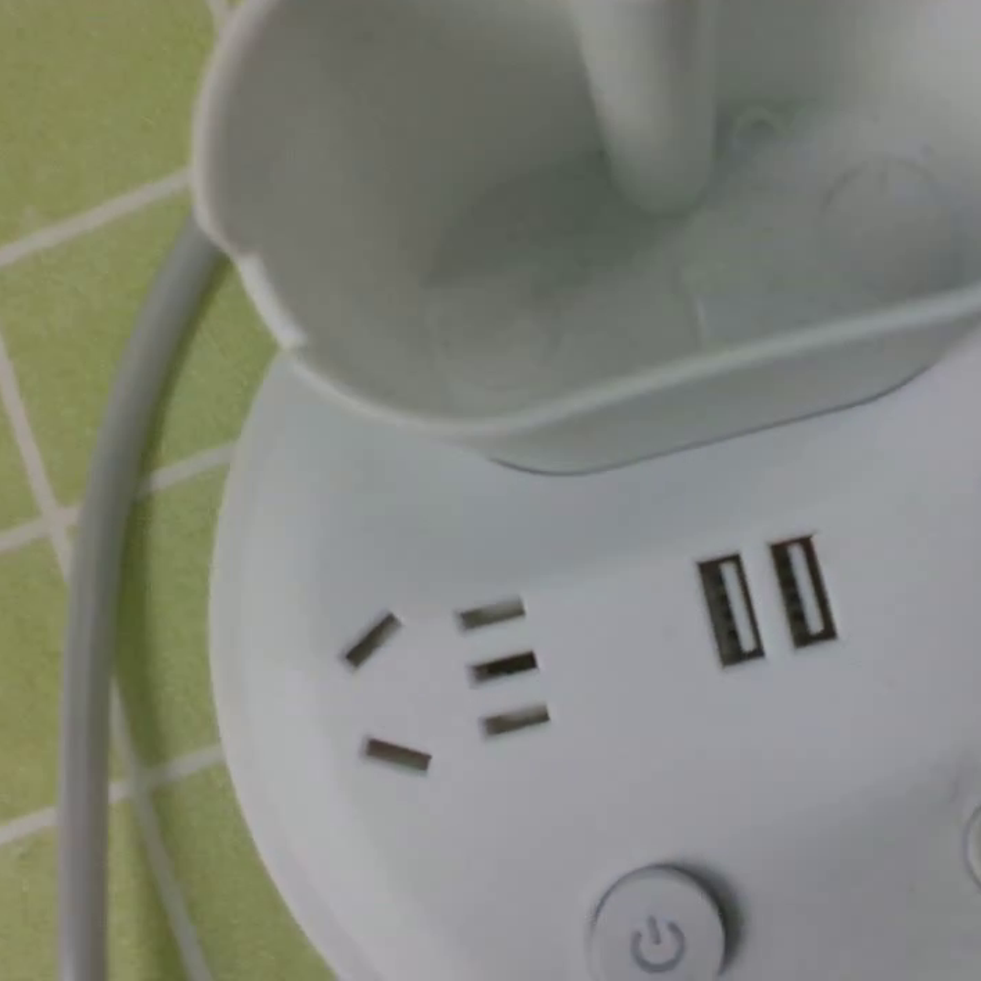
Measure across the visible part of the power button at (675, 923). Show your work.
True size ~ 1.5 cm
Edge pixels: (590, 923), (722, 923)
Apparent size = 722 - 590 = 132 px
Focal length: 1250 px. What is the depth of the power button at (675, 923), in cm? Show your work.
Depth = focal length * true size / apparent size = 1250 * 1.5 / 132 = 14.2 cm
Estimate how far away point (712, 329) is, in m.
0.151
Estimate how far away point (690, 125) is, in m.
0.129
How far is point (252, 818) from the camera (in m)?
0.152
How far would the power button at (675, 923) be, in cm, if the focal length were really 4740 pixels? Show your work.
Depth = focal length * true size / apparent size = 4740 * 1.5 / 132 = 53.9 cm
